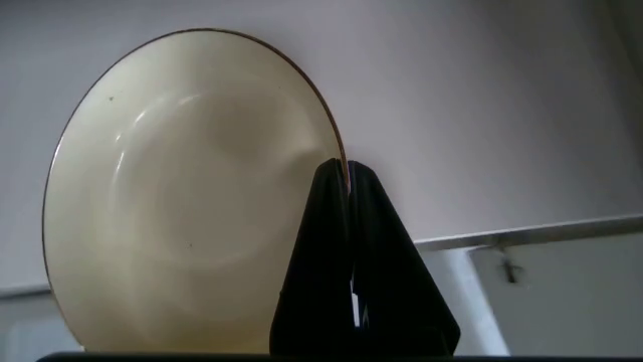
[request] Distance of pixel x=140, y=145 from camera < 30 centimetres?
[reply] yes
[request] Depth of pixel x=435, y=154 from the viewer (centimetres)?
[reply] around 18.4 centimetres
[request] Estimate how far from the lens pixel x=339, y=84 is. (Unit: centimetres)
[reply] around 20.4 centimetres
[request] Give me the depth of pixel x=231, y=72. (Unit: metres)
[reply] around 0.144 metres
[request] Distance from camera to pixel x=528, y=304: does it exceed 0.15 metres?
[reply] yes
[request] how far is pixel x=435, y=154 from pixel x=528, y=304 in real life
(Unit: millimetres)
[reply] around 221 millimetres
